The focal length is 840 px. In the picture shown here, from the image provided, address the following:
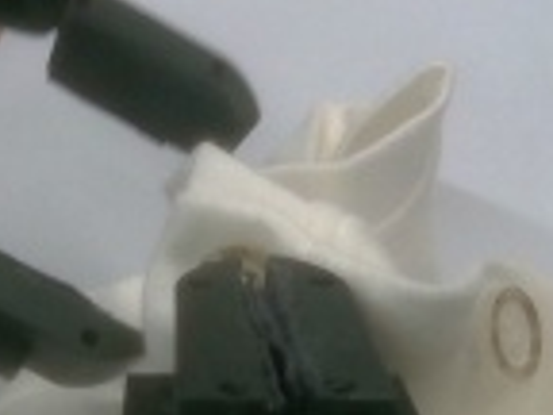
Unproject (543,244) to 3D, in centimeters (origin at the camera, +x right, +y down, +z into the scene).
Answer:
(7.7, 1.1, 25.5)

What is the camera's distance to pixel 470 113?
0.30m

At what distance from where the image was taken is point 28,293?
0.13 meters

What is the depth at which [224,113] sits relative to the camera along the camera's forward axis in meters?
0.16

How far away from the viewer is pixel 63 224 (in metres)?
0.28

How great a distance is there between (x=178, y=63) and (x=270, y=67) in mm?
181

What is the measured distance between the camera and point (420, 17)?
354mm

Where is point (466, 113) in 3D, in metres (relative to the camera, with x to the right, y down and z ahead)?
(0.065, -0.032, 0.306)

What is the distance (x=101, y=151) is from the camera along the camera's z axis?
12.05 inches

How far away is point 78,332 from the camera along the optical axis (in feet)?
0.40

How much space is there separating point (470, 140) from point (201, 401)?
0.764ft

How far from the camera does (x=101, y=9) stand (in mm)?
159

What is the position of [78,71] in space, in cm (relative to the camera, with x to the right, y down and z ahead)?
(-3.9, -2.7, 16.3)

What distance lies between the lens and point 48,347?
0.12 metres

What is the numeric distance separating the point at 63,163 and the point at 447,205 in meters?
0.14
